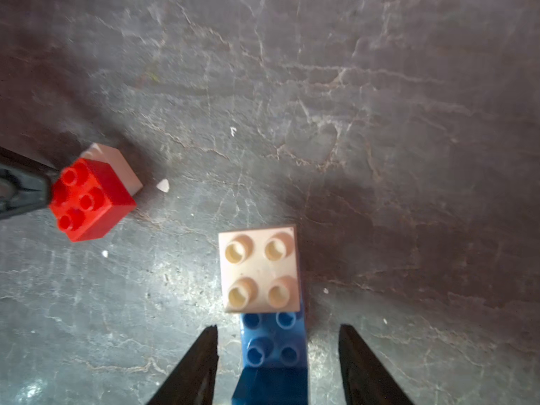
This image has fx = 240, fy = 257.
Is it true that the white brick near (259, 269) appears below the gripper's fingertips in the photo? no
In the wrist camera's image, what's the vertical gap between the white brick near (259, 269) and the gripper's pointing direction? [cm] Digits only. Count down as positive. -2.4
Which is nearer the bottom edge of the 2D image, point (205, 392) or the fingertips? point (205, 392)
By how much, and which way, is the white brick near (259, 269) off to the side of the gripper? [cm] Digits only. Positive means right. -0.7
